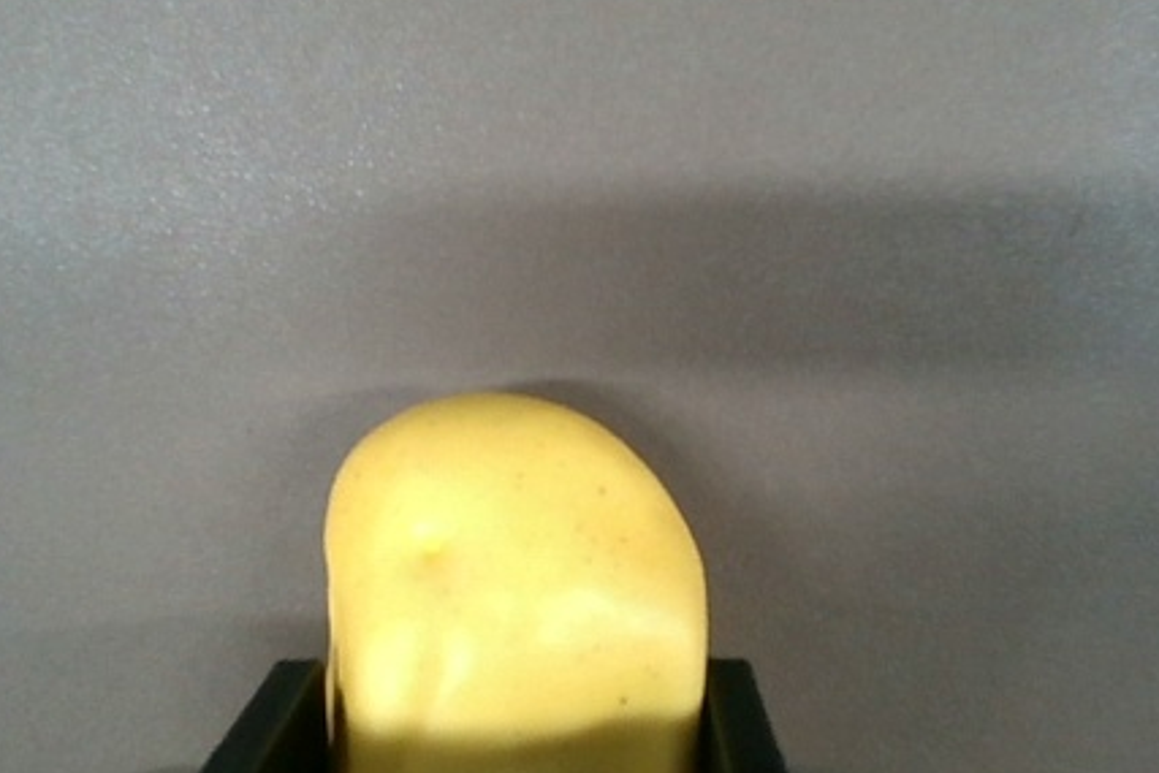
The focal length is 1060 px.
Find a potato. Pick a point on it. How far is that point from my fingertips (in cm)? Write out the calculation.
Where the fingertips would meet: pixel (512, 759), depth ≈ 16.4 cm
Potato: pixel (519, 608), depth ≈ 13.4 cm
Ahead = object depth - fingertip depth = 13.4 - 16.4 = -3.0 cm
Right of the fingertips ≈ 0.3 cm
Down from the fingertips ≈ -3.1 cm
Distance = √(ahead² + right² + down²) = √((-3.0)² + 0.3² + (-3.1)²) = 4.3 cm
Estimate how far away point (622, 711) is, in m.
0.14
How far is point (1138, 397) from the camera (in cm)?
16.7
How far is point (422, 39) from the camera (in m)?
0.16
